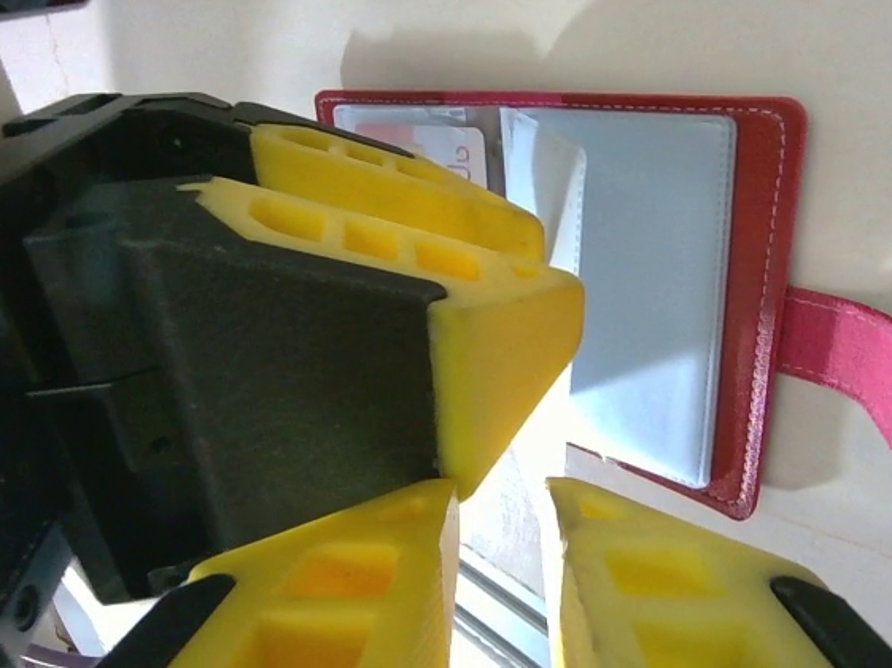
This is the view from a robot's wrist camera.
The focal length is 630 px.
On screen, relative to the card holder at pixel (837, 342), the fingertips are lower.
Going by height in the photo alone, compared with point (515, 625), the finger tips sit higher.
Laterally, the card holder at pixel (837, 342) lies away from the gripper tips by 2.8 inches to the right.
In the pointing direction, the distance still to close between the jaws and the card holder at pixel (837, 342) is 1.8 inches.
